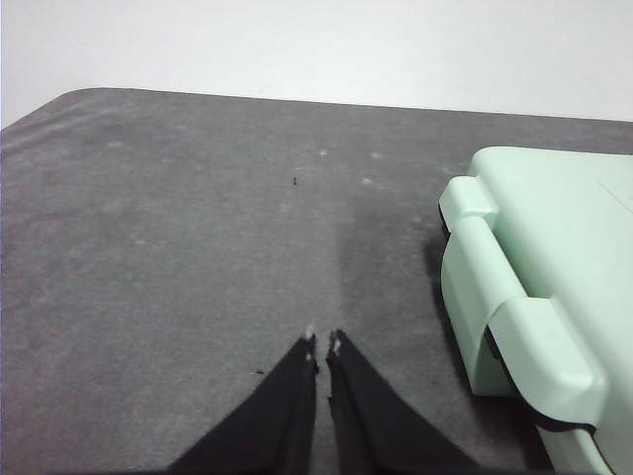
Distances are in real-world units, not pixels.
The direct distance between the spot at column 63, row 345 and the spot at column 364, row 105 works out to fifty-six centimetres.
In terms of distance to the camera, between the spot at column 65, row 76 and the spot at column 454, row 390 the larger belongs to the spot at column 65, row 76.
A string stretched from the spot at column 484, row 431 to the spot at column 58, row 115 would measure sixty-one centimetres.
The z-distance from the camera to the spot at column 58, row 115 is fifty-nine centimetres.
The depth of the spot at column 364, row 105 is seventy centimetres.
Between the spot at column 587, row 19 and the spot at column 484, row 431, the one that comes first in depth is the spot at column 484, row 431.
